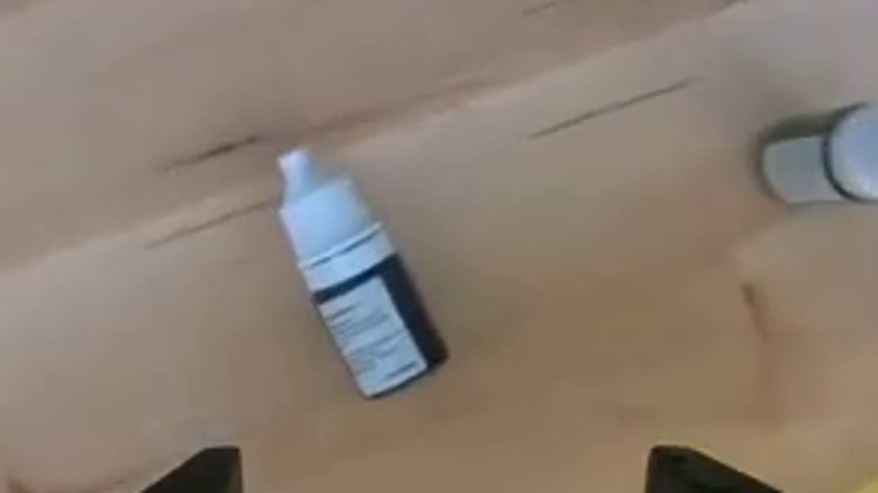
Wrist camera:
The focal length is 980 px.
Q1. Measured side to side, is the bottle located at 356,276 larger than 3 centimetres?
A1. no

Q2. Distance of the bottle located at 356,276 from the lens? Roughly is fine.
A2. 18 centimetres

